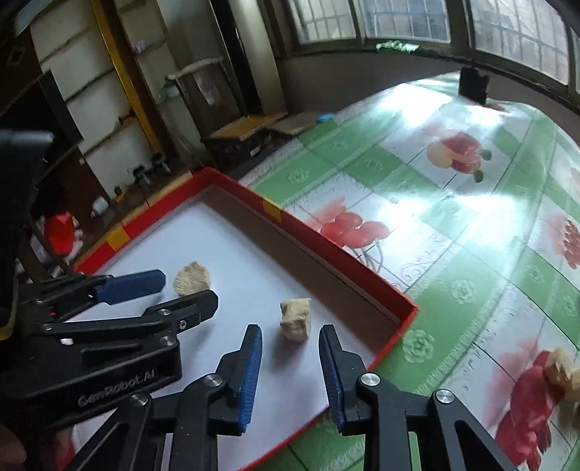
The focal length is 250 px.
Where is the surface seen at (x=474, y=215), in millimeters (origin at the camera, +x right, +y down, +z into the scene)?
(179, -27, 193)

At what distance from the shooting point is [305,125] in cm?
123.2

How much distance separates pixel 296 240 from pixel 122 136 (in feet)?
6.328

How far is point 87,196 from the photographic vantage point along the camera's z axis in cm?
139.8

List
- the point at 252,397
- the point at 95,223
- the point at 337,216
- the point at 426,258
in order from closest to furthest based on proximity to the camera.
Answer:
the point at 252,397
the point at 426,258
the point at 337,216
the point at 95,223

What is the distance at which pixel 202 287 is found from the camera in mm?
161

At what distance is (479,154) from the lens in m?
0.234

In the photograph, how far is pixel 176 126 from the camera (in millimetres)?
1645

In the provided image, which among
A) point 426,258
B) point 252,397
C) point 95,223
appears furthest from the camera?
point 95,223

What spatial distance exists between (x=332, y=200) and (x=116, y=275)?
9.56 inches

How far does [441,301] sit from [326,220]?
0.399 feet

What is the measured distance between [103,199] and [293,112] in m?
1.628

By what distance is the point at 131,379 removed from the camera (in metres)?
0.064

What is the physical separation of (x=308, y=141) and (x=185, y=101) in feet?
4.723

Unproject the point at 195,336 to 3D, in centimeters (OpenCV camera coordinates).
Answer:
(-6.6, 6.8, 15.2)

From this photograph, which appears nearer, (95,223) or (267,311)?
(267,311)

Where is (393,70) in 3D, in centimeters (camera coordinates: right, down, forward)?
(57.1, -94.7, 108.2)

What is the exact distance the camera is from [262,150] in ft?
4.673

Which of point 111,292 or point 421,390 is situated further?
point 111,292

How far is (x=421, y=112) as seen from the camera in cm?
28.9

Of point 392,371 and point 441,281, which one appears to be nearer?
point 392,371

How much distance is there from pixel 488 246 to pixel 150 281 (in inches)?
11.00

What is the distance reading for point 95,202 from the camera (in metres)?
1.435
